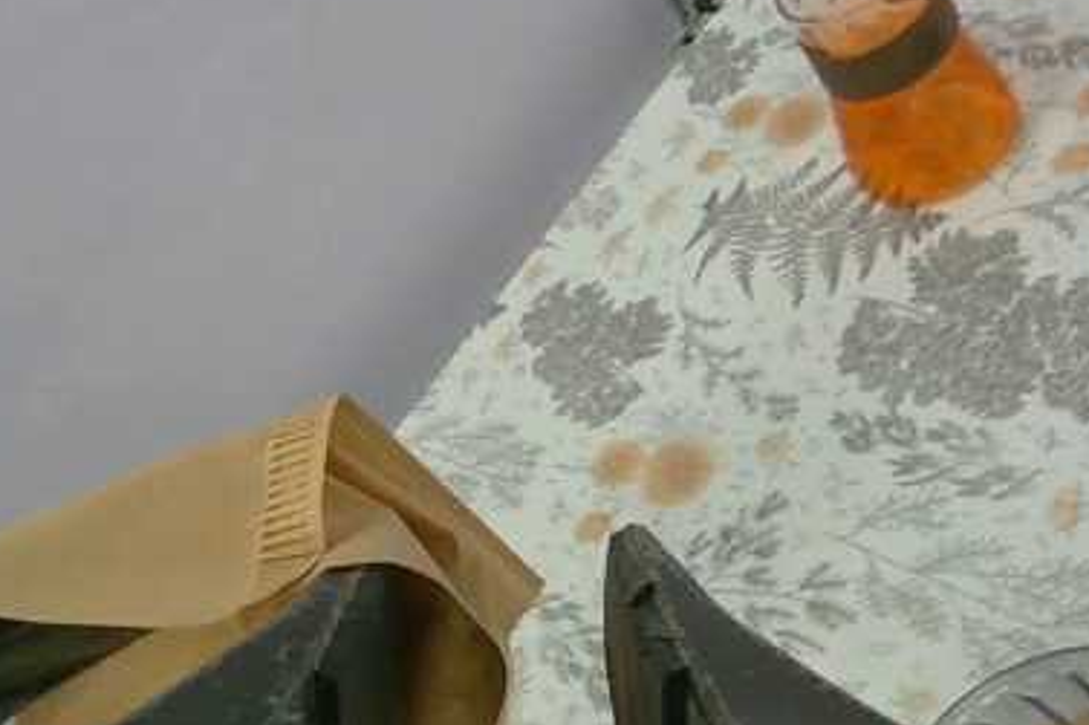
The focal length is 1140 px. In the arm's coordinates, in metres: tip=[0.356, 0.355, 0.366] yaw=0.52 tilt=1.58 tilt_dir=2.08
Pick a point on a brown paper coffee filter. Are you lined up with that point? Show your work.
Brown paper coffee filter: pixel (192, 547)
Where the gripper would land if lowered vertically: (502, 553)
Offset right in the image ≈ -0.026 m
Offset up in the image ≈ -0.006 m
Image right, in the arm's axes = (cos(yaw), sin(yaw)) = (cos(0.52), sin(0.52)) = (0.868, 0.497)
Image up, in the arm's axes = (-sin(yaw), cos(yaw)) = (-0.497, 0.868)
Move = offset right × image right + offset up × image up = -0.026 × (0.868, 0.497) + (-0.006) × (-0.497, 0.868) = (-0.020, -0.018) m
Goal = tip + move = (0.356, 0.355) + (-0.020, -0.018) = (0.336, 0.337) m
Distance to move = √((-0.020)² + (-0.018)²) = 0.027 m
Lined up (within 0.02 m)? 0.027 ≥ 0.02, so no
